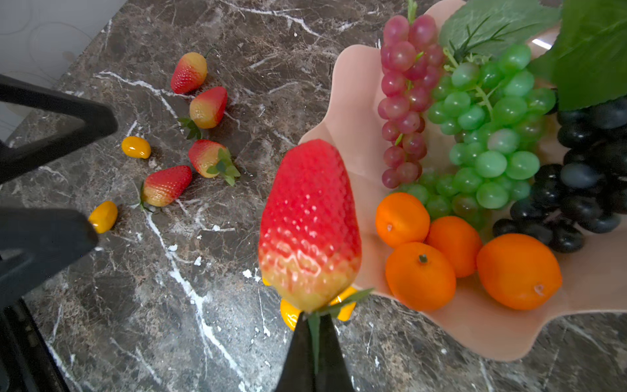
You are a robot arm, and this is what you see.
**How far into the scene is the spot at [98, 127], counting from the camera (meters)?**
0.138 m.

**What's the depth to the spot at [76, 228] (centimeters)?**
7.5 cm.

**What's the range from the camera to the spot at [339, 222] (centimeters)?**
7.4 cm.

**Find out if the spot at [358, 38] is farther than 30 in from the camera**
No.

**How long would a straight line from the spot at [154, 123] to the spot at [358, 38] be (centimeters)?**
30.6 cm.

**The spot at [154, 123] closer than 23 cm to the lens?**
No.

